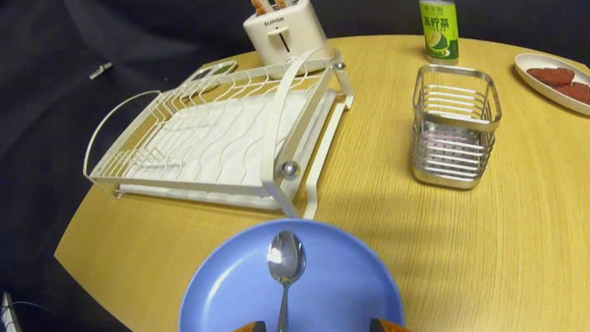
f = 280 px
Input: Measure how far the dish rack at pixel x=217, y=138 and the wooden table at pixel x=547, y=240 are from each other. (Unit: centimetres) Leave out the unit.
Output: 43.9
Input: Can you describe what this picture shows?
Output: A wooden table holds various kitchen items, including a drying rack, a toaster, a wire basket, a drink container and some tableware, against a dark backdrop.
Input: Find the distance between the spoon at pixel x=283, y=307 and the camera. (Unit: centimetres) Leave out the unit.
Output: 19.0
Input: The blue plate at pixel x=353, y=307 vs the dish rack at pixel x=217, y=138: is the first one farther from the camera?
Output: No.
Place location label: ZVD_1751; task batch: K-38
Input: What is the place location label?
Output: ZVD_1751
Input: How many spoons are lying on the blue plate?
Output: One spoon
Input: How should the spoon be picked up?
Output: Grip it gently by the handle and lift it straight up without pushing down on what's beneath it.
